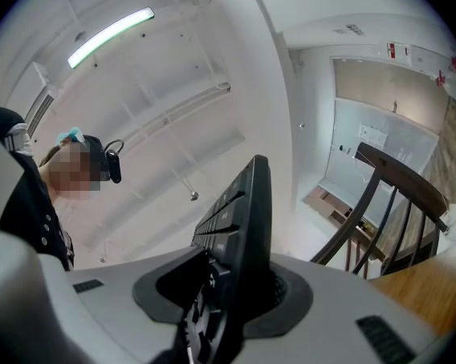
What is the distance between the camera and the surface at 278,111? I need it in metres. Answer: about 1.619 metres
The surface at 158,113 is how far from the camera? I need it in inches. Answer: about 74.7 inches
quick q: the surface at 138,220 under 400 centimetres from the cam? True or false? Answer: true
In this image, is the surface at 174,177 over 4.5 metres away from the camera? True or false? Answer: false
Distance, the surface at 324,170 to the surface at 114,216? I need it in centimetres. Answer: about 612.8 centimetres
